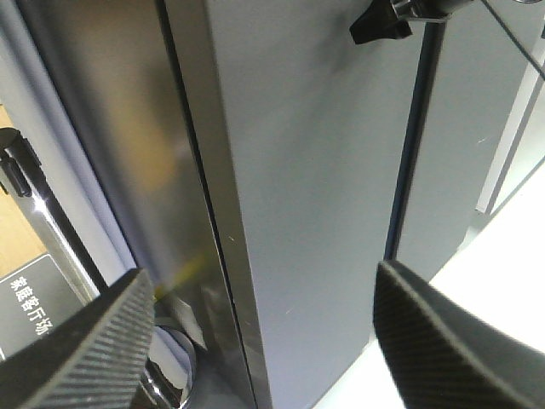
Question: Of the point at (x=489, y=195) and the point at (x=458, y=351), which lies nearer to the camera?
A. the point at (x=489, y=195)
B. the point at (x=458, y=351)
Answer: B

Question: Give me the depth of the point at (x=438, y=229).
A. 218cm
B. 32cm
C. 114cm
D. 60cm
Answer: C

Question: What's the distance between the point at (x=490, y=211) and the point at (x=438, y=229)?
A. 158cm
B. 43cm
C. 82cm
Answer: B

Question: How far does the point at (x=410, y=141) lie from the point of view of this shot?
A. 51cm
B. 81cm
C. 206cm
D. 129cm
Answer: B

Question: Tell me if the point at (x=251, y=364) is nearer to the camera than 50cm.
A. No
B. Yes
Answer: A

Question: What is the depth value of the point at (x=490, y=211)?
A. 95cm
B. 144cm
Answer: B

Question: What distance is there between the point at (x=489, y=195) and the point at (x=192, y=216)?
A. 114cm
B. 210cm
Answer: A

Question: Checking: how far is the point at (x=192, y=216) from my camera right now?
A. 37cm
B. 116cm
C. 21cm
D. 66cm
Answer: D

